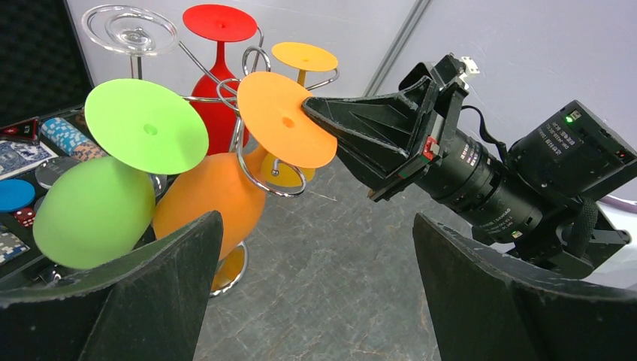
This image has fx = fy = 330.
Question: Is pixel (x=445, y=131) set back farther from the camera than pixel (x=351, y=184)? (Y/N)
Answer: N.

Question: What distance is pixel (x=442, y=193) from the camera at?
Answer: About 25.9 centimeters.

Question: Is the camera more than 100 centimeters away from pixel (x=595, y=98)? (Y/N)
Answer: N.

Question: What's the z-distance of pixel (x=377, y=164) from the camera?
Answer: About 23.4 centimeters.

